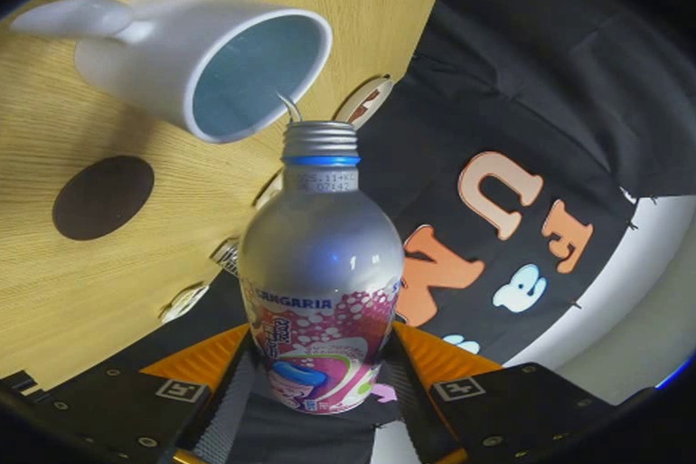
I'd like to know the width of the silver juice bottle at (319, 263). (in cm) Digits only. 6
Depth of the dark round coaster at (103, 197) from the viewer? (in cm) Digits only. 21
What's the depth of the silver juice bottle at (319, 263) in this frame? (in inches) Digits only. 4
